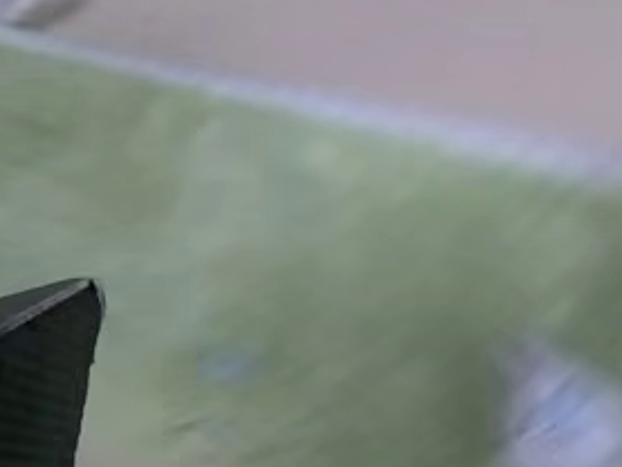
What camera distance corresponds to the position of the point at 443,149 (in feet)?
0.739

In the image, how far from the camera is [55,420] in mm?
85

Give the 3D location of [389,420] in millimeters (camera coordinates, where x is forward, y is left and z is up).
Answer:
(182, -16, -39)

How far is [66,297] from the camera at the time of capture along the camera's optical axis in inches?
3.63

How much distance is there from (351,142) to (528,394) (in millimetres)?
87

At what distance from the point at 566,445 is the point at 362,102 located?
0.372ft

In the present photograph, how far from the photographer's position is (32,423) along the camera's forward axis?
3.13 inches

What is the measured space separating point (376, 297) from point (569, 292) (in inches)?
1.68

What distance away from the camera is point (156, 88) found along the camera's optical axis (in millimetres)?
270

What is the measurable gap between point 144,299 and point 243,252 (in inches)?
1.07

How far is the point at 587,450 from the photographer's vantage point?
0.544 ft

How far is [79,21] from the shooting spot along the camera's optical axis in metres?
0.309

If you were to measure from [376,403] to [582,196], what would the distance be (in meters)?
0.069

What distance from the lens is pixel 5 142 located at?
271 mm

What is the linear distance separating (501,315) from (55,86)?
16.7 cm

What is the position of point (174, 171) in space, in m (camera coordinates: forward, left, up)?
(0.245, 0.037, 0.017)

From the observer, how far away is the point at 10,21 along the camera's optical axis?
32.0 cm

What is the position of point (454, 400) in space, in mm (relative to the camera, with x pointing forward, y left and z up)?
(181, -30, -34)
